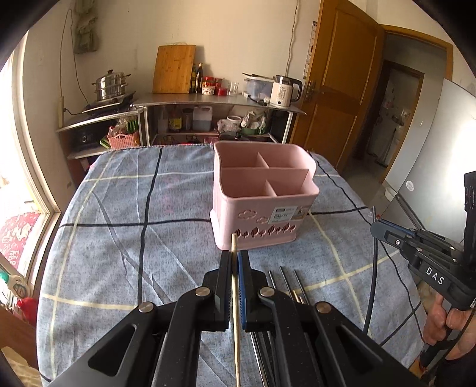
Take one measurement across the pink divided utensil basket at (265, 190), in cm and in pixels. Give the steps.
Actual span ≈ 17.1 cm
Edges: (263, 246), (266, 143)
Span in the image = sqrt((266 - 263)^2 + (246 - 143)^2) = 103 px
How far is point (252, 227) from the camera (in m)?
0.268
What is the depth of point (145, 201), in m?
0.332
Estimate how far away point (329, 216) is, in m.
0.377
